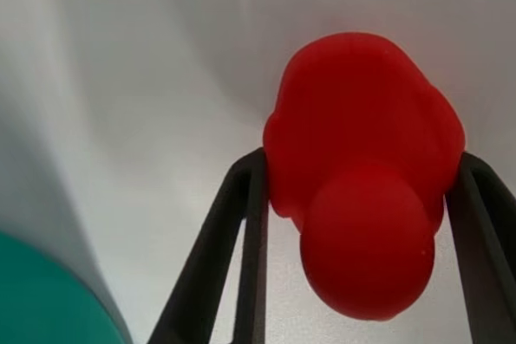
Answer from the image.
Prompt: Planning a pinch grasp: is the duck at x=364, y=152 narrower than the 60 mm finger gap?
Response: yes

Prompt: What's the range from the camera to the duck at x=364, y=152 (millimeters)? Leave out the unit.
Response: 101

